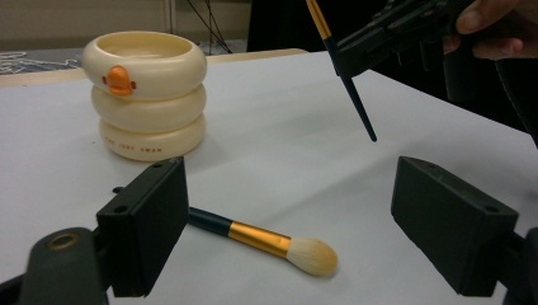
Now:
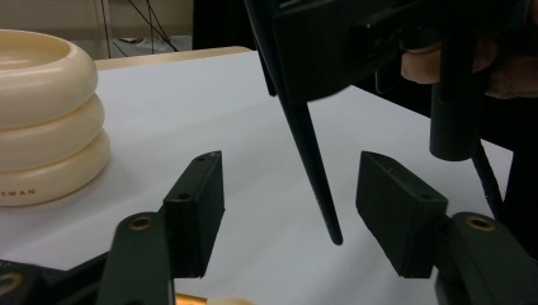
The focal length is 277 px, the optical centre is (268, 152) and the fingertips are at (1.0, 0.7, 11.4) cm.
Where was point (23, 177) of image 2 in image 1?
[154, 138]
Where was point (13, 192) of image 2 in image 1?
[148, 149]
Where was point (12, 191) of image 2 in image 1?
[147, 148]
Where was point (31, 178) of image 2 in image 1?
[159, 140]
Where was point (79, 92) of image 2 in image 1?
[196, 77]
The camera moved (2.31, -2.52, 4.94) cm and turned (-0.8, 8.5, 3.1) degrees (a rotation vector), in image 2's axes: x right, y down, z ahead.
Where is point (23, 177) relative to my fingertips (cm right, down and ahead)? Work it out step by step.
Same point in image 1: (154, 138)
Lens distortion: small
Without the rotation = (154, 138) rotated by (0.8, -8.5, -3.1) degrees = (102, 141)
Disparity in x = 102 − 23 = 79 px
Pixels from centre = 102 − 268 = -166 px
Depth = (focal length × move right − pixels from centre × move ahead) / disparity = (277 × 2.31 − (-166) × 4.94) / 79 = (639.87 − (-820.04)) / 79 = 1459.91 / 79 = 18.5 cm
Right of the camera ≈ -16.6 cm
Down from the camera ≈ 1.7 cm
Offset = (right, down, depth) − fingertips = (-16.6, 1.7, 18.5) − (1.0, 0.7, 11.4) = (-17.6, 1.0, 7.1) cm
Between the fingers? no
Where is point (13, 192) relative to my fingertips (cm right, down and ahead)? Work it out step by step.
Same point in image 1: (148, 149)
Lens distortion: small
Without the rotation = (148, 149) rotated by (0.8, -8.5, -3.1) degrees = (95, 153)
Disparity in x = 95 − 13 = 82 px
Pixels from centre = 95 − 268 = -173 px
Depth = (focal length × move right − pixels from centre × move ahead) / disparity = (277 × 2.31 − (-173) × 4.94) / 82 = (639.87 − (-854.62)) / 82 = 1494.49 / 82 = 18.2 cm
Right of the camera ≈ -17.0 cm
Down from the camera ≈ 2.7 cm
Offset = (right, down, depth) − fingertips = (-17.0, 2.7, 18.2) − (1.0, 0.7, 11.4) = (-18.0, 2.0, 6.8) cm
Between the fingers? no
